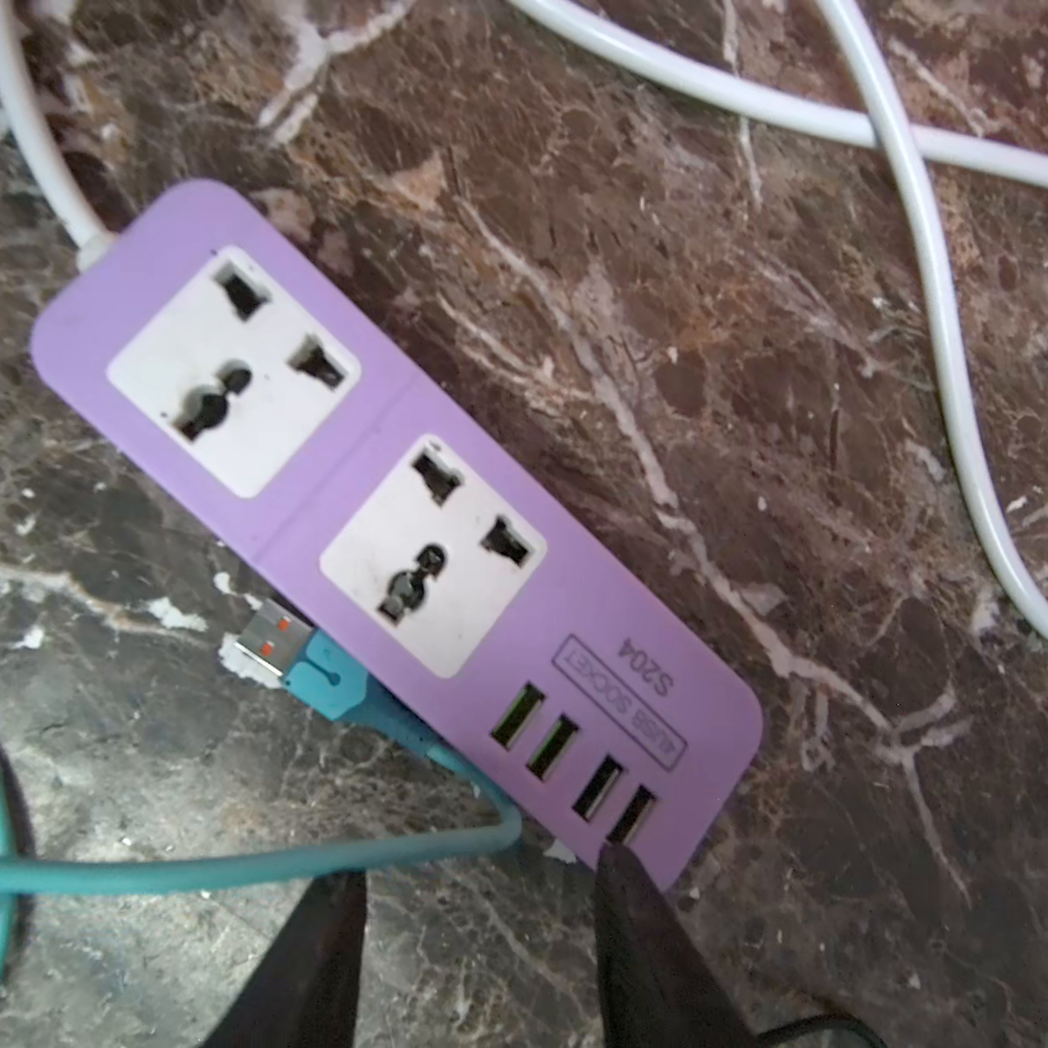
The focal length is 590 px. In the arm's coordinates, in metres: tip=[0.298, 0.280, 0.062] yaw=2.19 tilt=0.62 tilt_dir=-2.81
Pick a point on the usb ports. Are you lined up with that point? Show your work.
Usb ports: at (554, 748)
Where the gripper would land if lowered vertically: (439, 789)
Offset right in the image ≈ 0.020 m
Offset up in the image ≈ 0.014 m
Image right, in the arm's axes = (cos(yaw), sin(yaw)) = (cos(2.19), sin(2.19)) = (-0.580, 0.814)
Image up, in the arm's axes = (-sin(yaw), cos(yaw)) = (-0.814, -0.580)
Move = offset right × image right + offset up × image up = 0.020 × (-0.580, 0.814) + 0.014 × (-0.814, -0.580) = (-0.023, 0.008) m
New position = tip + move = (0.298, 0.280) + (-0.023, 0.008) = (0.275, 0.288) m
Distance to move = √((-0.023)² + 0.008²) = 0.024 m
Lined up (within 0.02 m)? 0.024 ≥ 0.02, so no
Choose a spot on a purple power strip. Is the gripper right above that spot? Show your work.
Purple power strip: at (387, 417)
Where the gripper would land if lowered vertically: (439, 789)
Offset right in the image ≈ -0.016 m
Offset up in the image ≈ 0.075 m
Image right, in the arm's axes = (cos(yaw), sin(yaw)) = (cos(2.19), sin(2.19)) = (-0.580, 0.814)
Image up, in the arm's axes = (-sin(yaw), cos(yaw)) = (-0.814, -0.580)
Move = offset right × image right + offset up × image up = -0.016 × (-0.580, 0.814) + 0.075 × (-0.814, -0.580) = (-0.052, -0.057) m
New position = tip + move = (0.298, 0.280) + (-0.052, -0.057) = (0.246, 0.223) m
Distance to move = √((-0.052)² + (-0.057)²) = 0.077 m
Lined up (within 0.02 m)? 0.077 ≥ 0.02, so no
